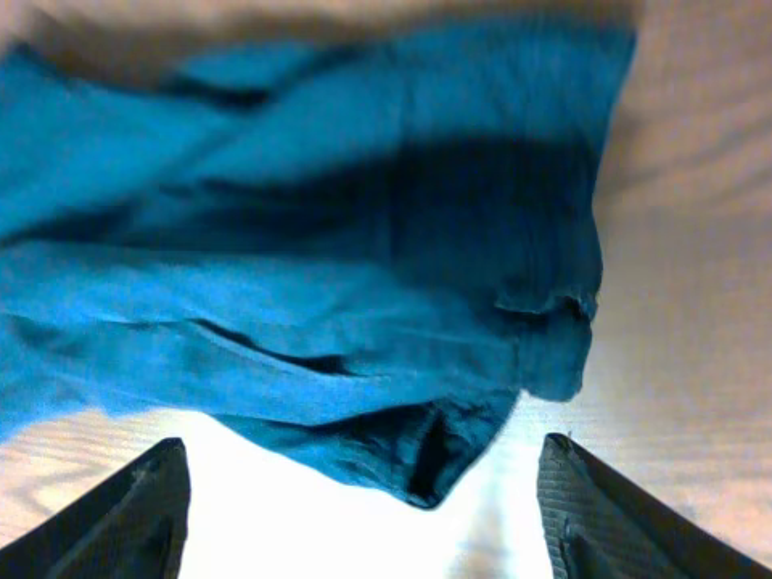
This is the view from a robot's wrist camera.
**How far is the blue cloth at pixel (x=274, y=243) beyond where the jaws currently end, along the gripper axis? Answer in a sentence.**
For the fingertips to be even with the blue cloth, the arm must advance 6.4 inches.

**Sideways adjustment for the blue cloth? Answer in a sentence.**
The left/right displacement of the blue cloth relative to the tool tip is 1.7 inches left.

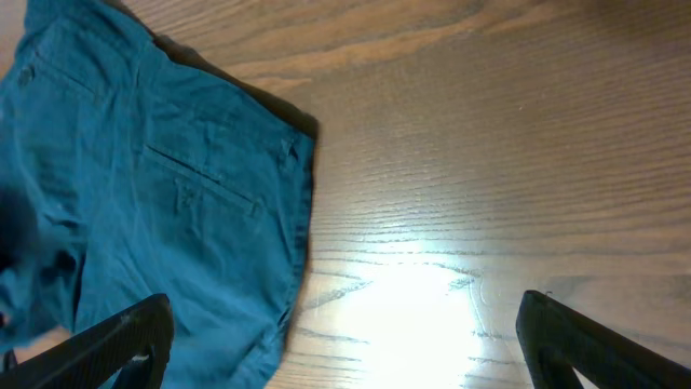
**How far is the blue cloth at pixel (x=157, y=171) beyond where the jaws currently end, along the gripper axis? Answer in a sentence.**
For the fingertips to be even with the blue cloth, the arm must advance 10.7 inches.

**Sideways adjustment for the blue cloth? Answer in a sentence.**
The left/right displacement of the blue cloth relative to the tool tip is 7.8 inches left.

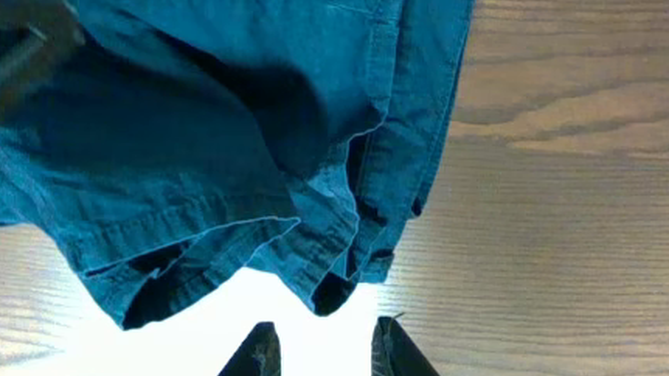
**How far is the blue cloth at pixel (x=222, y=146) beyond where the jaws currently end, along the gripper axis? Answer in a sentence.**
For the fingertips to be even with the blue cloth, the arm must advance 5.7 inches.

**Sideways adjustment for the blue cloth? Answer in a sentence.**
The left/right displacement of the blue cloth relative to the tool tip is 1.8 inches left.

